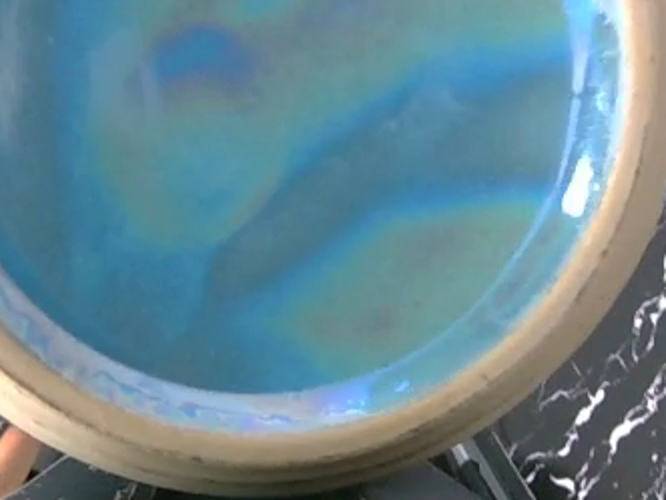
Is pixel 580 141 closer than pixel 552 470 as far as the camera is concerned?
Yes

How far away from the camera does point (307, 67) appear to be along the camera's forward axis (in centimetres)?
8.9

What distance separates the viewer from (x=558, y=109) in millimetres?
91

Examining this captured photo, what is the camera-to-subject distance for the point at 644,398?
0.502m

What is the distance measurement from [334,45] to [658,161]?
38 millimetres

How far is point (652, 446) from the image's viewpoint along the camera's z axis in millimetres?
482

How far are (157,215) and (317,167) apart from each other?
0.019m

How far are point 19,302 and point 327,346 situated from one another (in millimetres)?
36

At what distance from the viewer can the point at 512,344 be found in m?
0.087

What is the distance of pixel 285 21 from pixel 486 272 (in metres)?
0.036

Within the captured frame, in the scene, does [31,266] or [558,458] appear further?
[558,458]

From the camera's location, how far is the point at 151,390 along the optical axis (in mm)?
88

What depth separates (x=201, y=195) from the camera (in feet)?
0.292

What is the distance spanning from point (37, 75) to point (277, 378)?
1.72 inches

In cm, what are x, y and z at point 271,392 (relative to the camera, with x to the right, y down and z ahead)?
(-0.7, 1.7, 9.1)

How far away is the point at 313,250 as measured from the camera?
91 millimetres

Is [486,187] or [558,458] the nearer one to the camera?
[486,187]

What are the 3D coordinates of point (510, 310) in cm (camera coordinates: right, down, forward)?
(1.9, 0.7, 8.9)

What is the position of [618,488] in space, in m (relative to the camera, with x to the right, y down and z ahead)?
(0.171, 0.144, 0.487)

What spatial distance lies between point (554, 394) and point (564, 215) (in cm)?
50.7

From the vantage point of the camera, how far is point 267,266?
0.297 feet
